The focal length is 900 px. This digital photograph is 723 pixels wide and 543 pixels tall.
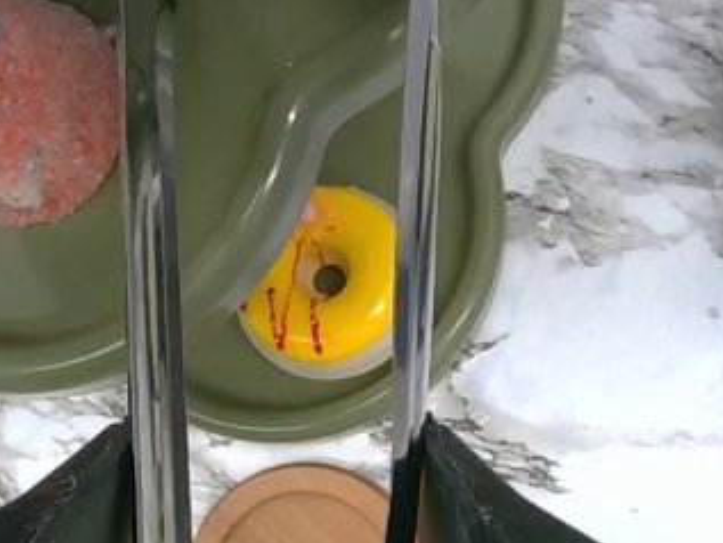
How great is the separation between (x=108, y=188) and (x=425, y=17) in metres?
0.086

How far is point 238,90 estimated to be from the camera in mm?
204

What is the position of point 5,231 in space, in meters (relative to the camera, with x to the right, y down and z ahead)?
(-0.086, -0.010, 0.213)

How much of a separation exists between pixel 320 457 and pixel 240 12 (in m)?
0.177

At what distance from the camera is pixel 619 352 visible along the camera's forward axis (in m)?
0.321

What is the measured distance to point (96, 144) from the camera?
0.672 feet

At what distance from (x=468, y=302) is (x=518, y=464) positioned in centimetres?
6.1

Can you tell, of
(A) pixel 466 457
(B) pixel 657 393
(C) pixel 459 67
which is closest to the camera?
(A) pixel 466 457

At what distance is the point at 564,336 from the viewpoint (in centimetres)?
32.5

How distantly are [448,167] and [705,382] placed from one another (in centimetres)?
11.8

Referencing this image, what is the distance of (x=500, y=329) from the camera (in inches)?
12.94

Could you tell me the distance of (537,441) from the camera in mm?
320

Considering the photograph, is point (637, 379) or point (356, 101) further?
point (637, 379)

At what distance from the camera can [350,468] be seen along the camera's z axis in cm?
32.6

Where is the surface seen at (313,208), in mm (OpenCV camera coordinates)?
(-17, -21, 310)

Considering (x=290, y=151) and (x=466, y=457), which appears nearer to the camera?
(x=466, y=457)

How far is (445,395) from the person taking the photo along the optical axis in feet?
1.075

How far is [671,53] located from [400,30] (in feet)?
0.599

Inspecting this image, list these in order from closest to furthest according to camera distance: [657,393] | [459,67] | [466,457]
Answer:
[466,457] < [657,393] < [459,67]

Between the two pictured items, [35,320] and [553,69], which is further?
[553,69]

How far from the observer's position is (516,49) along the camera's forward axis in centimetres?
33.8

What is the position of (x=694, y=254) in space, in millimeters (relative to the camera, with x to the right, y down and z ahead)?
(118, -6, 324)

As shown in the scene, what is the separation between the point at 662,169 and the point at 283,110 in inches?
7.30
